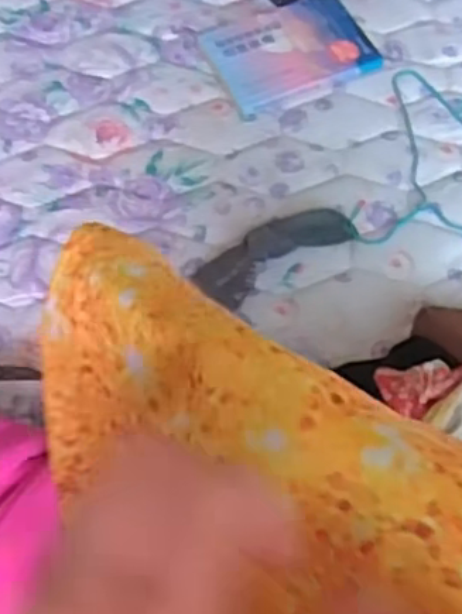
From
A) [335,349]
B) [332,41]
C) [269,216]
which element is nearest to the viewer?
[335,349]

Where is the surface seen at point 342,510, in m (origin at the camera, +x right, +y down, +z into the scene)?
(0.035, 0.064, 0.267)

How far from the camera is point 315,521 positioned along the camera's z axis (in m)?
0.272

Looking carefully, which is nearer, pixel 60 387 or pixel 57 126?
pixel 60 387

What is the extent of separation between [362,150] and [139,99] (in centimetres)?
29.4

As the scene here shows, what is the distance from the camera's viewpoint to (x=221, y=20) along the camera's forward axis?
1.165 m

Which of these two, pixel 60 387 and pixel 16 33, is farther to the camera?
pixel 16 33

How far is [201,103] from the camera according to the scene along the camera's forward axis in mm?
1093

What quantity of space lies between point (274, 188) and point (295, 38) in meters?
0.236

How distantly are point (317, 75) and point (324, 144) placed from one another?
0.346ft

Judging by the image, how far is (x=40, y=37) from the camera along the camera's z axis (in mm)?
1169

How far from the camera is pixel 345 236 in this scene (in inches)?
38.28

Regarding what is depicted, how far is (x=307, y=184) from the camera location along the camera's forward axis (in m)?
1.030

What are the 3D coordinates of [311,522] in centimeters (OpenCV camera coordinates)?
(2.6, 7.0, 27.3)

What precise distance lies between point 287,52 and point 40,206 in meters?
0.378

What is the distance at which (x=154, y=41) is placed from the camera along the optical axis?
45.31 inches

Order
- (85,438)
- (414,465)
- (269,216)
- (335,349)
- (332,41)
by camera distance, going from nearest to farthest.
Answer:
(414,465), (85,438), (335,349), (269,216), (332,41)

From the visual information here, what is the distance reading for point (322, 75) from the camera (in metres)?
1.098

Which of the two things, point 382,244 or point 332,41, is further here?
point 332,41

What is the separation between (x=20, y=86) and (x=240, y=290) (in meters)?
0.441

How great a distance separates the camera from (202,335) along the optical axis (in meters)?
0.303

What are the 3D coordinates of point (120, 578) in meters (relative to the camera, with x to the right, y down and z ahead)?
(-0.025, 0.062, 0.196)

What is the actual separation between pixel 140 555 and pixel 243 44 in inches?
39.98
